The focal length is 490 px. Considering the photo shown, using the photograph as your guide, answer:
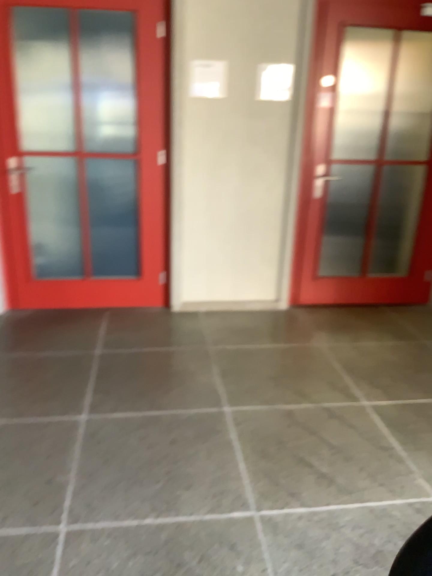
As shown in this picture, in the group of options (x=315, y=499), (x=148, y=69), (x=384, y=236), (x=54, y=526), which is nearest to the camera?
(x=54, y=526)

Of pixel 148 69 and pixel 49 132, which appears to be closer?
pixel 148 69

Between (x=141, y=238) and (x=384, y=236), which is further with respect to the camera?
(x=384, y=236)

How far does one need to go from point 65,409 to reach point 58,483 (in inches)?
20.2

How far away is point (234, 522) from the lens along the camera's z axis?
5.81 ft

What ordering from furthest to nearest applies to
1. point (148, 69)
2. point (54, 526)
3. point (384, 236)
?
point (384, 236), point (148, 69), point (54, 526)

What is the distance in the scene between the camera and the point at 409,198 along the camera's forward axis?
13.3 ft

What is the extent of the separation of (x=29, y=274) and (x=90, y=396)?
4.55 ft

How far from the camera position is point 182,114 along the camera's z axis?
321 cm

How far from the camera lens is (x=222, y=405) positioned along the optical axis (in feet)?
8.17

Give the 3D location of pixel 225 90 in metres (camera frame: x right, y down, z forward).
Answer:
(0.05, -1.29, 3.20)

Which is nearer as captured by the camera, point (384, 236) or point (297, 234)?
point (297, 234)

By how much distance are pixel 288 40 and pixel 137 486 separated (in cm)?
279

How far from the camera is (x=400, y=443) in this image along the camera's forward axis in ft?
7.34

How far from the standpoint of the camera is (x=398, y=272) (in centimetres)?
412

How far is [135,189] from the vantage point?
134 inches

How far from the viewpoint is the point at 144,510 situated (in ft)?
5.92

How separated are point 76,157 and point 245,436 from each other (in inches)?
85.1

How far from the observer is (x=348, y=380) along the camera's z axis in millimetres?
2764

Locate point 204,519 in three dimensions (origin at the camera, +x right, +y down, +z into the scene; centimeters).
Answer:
(-4, 85, 177)

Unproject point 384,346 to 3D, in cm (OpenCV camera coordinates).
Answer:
(111, 40, 321)

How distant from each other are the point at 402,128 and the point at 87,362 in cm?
266

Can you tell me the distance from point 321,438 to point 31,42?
354 centimetres
